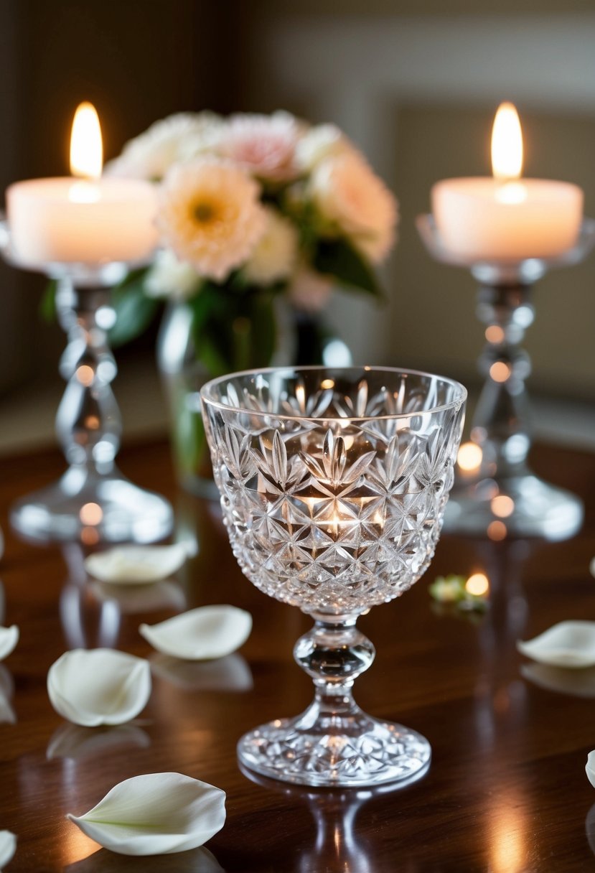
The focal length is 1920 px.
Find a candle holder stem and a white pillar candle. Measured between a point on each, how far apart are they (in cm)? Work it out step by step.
Candle holder stem: pixel (89, 440), depth ≈ 94.0 cm
White pillar candle: pixel (81, 212), depth ≈ 89.6 cm
Offset across the image ≈ 10.6 cm
Depth offset = 94.0 − 89.6 = 4.4 cm
Total distance = √(offset across the image² + depth offset²) = √(10.6² + 4.4²) = 11.5 cm
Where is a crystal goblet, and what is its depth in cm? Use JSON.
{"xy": [333, 538], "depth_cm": 65.5}
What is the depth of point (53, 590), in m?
0.812
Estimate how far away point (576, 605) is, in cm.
79.8
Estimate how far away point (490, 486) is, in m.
0.936
